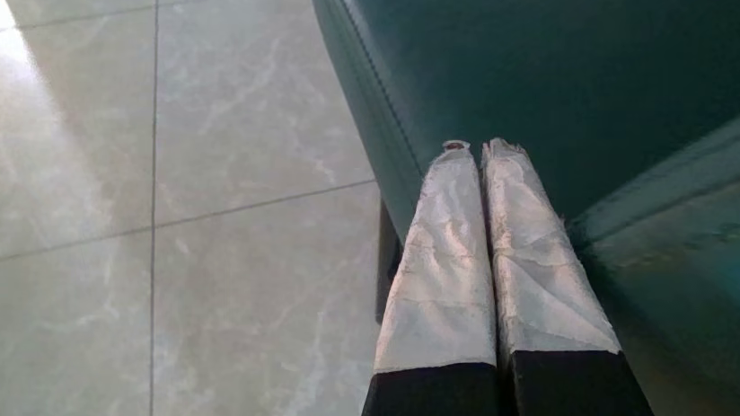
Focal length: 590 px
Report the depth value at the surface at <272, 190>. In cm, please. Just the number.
103.0

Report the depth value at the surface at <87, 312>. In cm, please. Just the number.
92.1

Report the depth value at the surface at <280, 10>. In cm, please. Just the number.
131.9

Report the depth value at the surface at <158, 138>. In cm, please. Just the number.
111.7

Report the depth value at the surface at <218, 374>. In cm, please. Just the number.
84.9

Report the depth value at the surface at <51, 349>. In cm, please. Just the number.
88.9

